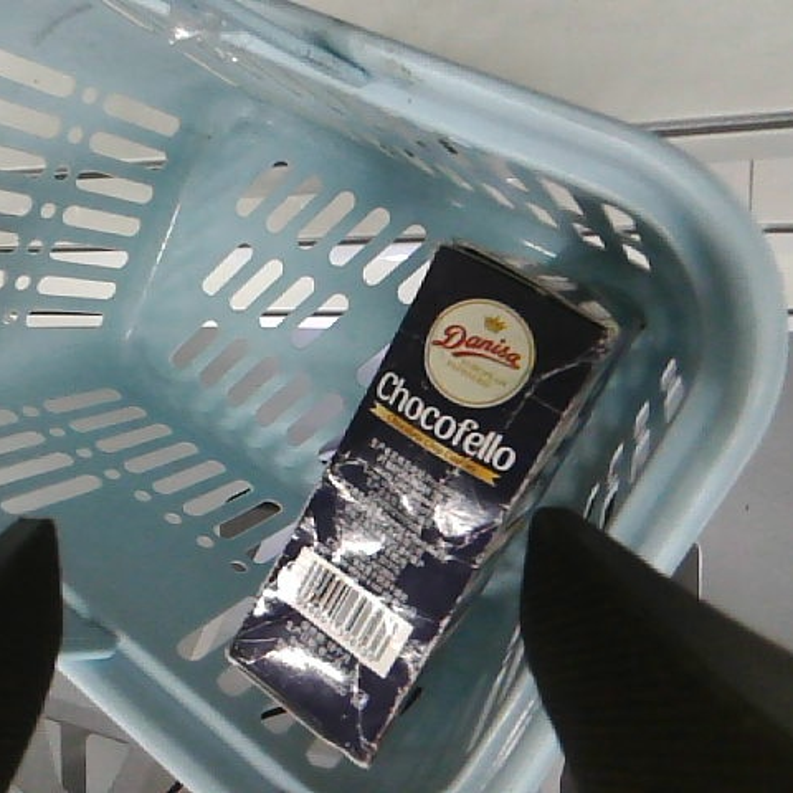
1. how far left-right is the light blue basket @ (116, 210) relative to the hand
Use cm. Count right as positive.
-7.5
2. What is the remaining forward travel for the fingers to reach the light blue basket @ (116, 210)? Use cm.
27.7
